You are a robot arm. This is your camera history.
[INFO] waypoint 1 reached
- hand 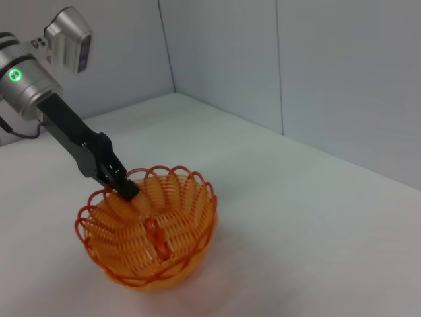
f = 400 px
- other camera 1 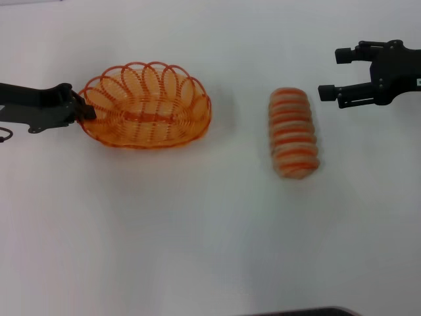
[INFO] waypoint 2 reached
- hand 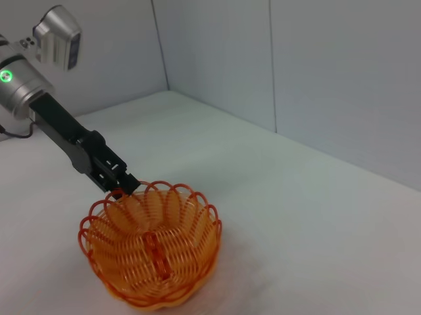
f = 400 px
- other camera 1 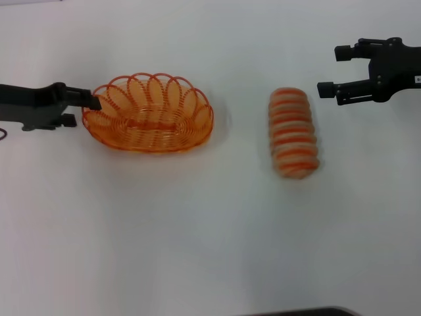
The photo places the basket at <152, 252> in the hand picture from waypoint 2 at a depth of 17 in.
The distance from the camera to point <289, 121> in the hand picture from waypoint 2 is 25 in.
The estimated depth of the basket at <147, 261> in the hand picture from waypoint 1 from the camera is 17 in.
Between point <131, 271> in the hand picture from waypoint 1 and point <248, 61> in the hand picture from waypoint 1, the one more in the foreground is point <131, 271> in the hand picture from waypoint 1.
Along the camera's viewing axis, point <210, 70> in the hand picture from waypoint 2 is 30 in out.
